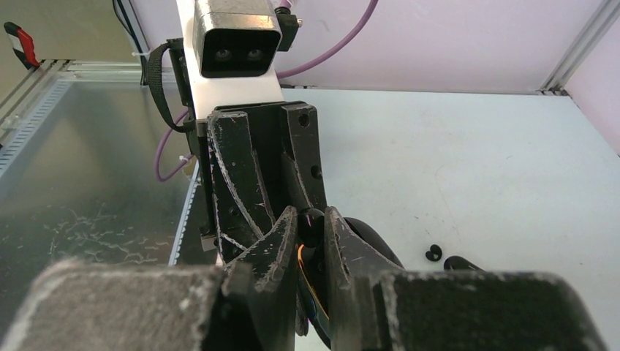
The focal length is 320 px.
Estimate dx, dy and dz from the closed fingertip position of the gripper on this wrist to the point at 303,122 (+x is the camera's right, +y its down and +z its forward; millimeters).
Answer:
(-5, -51, 46)

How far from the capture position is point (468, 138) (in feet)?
2.162

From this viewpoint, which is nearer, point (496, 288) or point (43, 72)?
point (496, 288)

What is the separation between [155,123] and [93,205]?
0.210m

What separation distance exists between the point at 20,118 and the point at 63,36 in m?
0.368

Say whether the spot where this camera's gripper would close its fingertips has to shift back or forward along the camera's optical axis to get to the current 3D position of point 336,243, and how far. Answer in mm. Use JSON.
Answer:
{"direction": "back", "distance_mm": 52}

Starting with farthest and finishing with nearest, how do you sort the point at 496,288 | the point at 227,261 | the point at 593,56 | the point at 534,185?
the point at 593,56 > the point at 534,185 > the point at 227,261 > the point at 496,288

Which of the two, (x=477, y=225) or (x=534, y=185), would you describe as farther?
(x=534, y=185)

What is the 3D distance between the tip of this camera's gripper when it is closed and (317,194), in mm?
39

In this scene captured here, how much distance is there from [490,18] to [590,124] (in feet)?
1.075

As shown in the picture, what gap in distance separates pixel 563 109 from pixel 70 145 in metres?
1.073

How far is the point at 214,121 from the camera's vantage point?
0.549 ft

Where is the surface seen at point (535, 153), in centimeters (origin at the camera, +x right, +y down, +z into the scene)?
(45.5, -4.5, 63.7)

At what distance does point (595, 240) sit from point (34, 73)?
121.5cm

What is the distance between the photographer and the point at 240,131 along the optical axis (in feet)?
0.569

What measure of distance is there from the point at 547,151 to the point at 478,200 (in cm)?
23.0

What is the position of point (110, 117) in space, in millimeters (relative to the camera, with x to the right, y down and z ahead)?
(-428, -124, 661)

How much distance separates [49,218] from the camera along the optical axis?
50.4cm

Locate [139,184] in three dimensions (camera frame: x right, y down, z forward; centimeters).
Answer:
(-30.7, 1.5, 55.3)

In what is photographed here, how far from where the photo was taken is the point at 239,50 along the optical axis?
6.79 inches

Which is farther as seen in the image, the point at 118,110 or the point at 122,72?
the point at 122,72

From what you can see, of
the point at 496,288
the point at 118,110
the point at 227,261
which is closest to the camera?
the point at 496,288

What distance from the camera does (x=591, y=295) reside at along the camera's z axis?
1.499 ft

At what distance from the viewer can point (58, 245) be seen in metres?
0.475

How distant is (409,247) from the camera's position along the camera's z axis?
1.629ft

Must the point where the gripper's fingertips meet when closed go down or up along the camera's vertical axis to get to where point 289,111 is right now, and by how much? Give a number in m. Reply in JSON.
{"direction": "up", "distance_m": 0.056}

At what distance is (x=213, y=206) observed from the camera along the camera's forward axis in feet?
0.640
